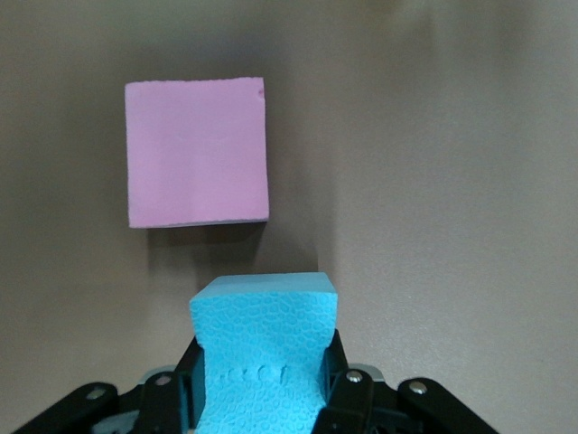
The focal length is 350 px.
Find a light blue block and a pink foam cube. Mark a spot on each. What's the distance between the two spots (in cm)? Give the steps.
Light blue block: at (264, 325), depth ≈ 13.1 cm
Pink foam cube: at (195, 133), depth ≈ 15.3 cm
Gap in the image plane ≈ 8.4 cm
Depth gap = 15.3 − 13.1 = 2.2 cm
Total distance = √(gap in the image plane² + depth gap²) = √(8.4² + 2.2²) = 8.7 cm
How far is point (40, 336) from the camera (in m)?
0.220
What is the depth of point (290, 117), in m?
0.213
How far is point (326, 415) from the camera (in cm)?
8.9
